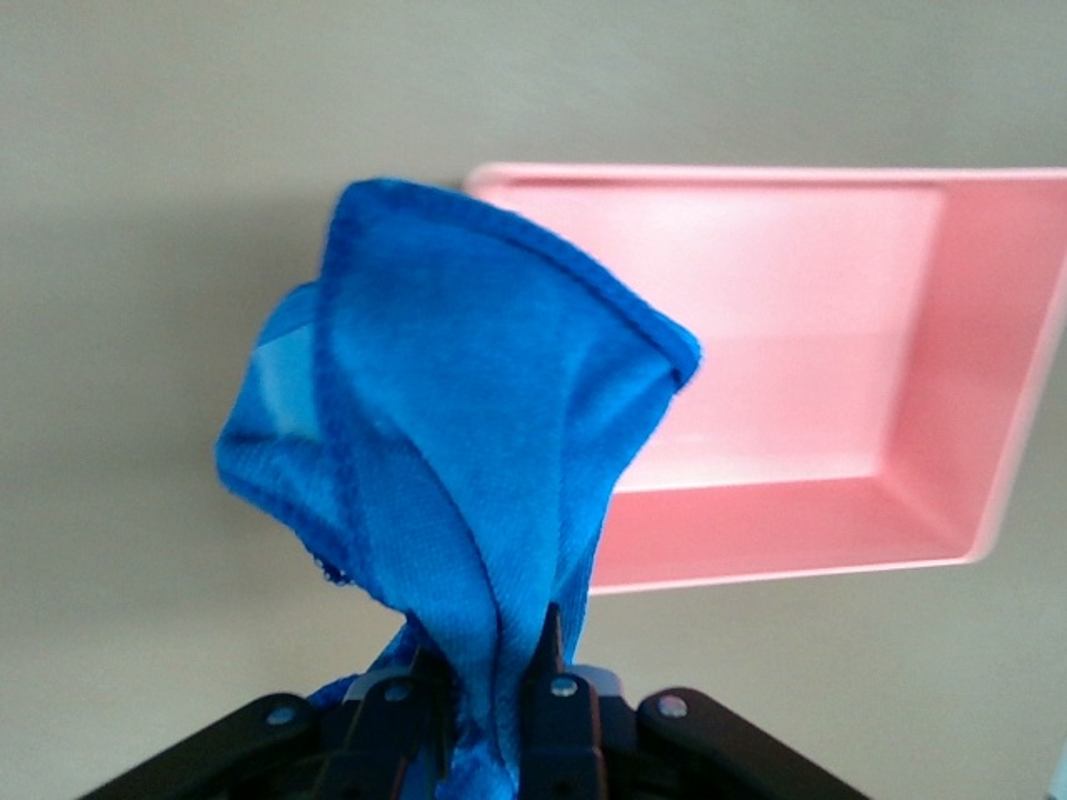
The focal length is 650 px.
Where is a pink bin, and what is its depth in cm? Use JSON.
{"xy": [872, 309], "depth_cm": 44.0}
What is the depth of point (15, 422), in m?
0.40
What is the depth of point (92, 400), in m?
0.40
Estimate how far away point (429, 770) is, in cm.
11.5
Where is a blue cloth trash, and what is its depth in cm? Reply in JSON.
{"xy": [450, 399], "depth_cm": 14.5}
